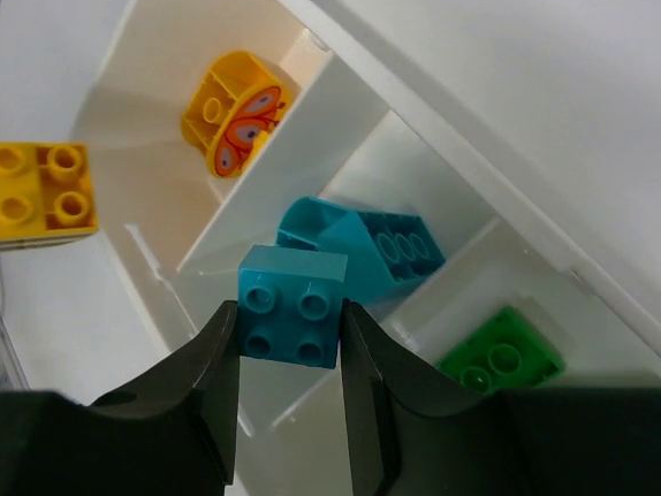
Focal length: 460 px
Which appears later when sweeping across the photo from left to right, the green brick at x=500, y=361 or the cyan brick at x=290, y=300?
the green brick
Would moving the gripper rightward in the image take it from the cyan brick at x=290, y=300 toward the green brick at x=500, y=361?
yes
